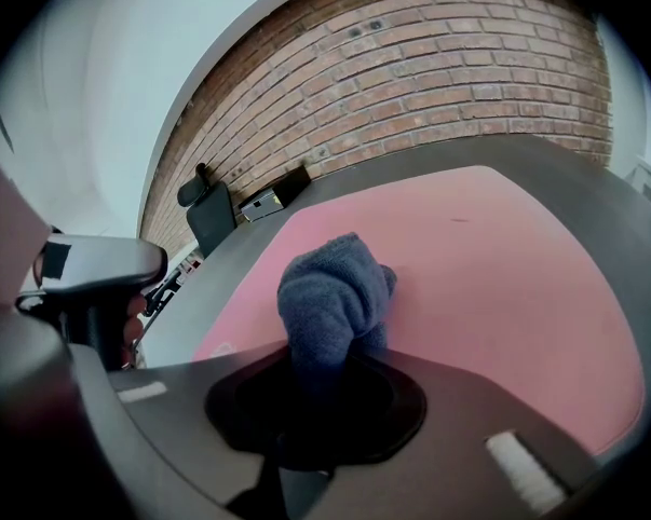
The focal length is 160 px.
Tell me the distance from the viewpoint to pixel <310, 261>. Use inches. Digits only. 3.9
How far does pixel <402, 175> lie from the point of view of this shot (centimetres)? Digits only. 32.4
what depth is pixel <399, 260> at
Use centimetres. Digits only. 15.9
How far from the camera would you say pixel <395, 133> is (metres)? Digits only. 0.458
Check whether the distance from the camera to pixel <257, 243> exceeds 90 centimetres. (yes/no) No
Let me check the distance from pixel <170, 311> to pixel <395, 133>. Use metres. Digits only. 0.902
